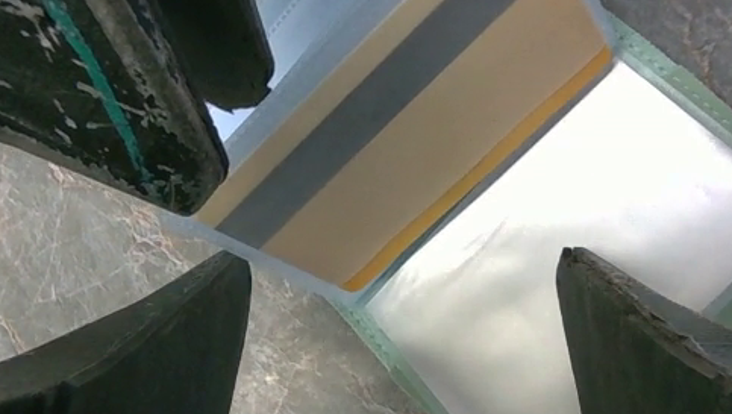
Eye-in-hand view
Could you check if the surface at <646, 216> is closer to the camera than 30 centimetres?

yes

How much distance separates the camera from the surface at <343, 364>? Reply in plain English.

The distance between the camera and the surface at <343, 364> comes out to 18 centimetres.

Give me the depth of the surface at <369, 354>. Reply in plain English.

The z-distance from the camera to the surface at <369, 354> is 18 centimetres.

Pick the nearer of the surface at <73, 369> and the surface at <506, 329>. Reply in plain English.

For the surface at <73, 369> versus the surface at <506, 329>, closer to the camera is the surface at <73, 369>.

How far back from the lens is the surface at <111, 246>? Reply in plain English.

The camera sees the surface at <111, 246> at a depth of 19 centimetres.

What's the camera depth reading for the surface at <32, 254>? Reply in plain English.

The photo places the surface at <32, 254> at a depth of 20 centimetres.

